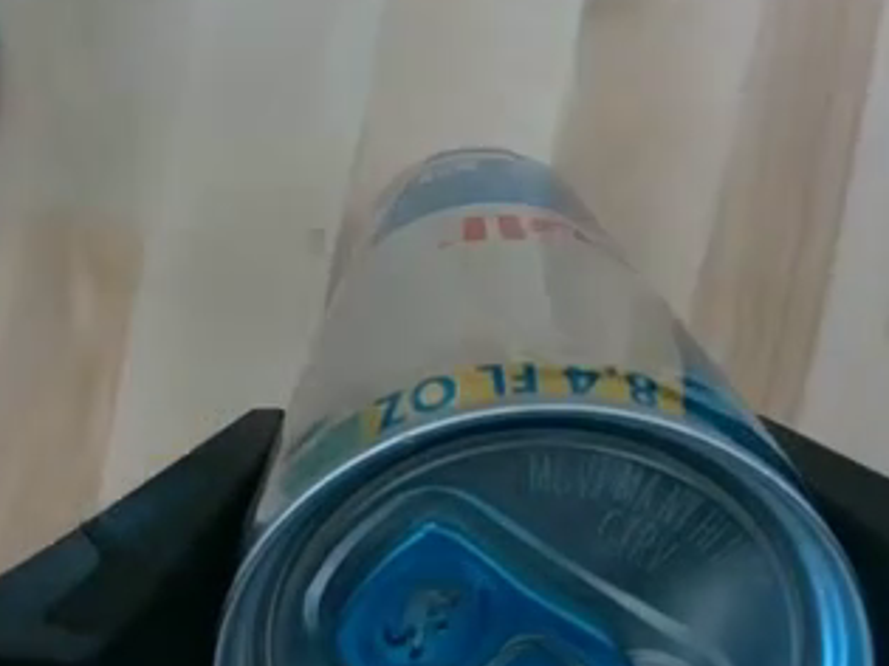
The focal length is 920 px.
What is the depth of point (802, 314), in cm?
23.0
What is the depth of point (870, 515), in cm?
7.7
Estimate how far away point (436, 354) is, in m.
0.080
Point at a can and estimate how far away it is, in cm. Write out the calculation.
Position in the image: (543, 599)
Endpoints: (270, 469), (795, 472)
Span in the image = sqrt((795 - 270)^2 + (472 - 469)^2) = 525 px
Actual span: about 4.1 cm
Depth = focal length * actual span / span in the image = 920 * 4.1 / 525 = 7.2 cm
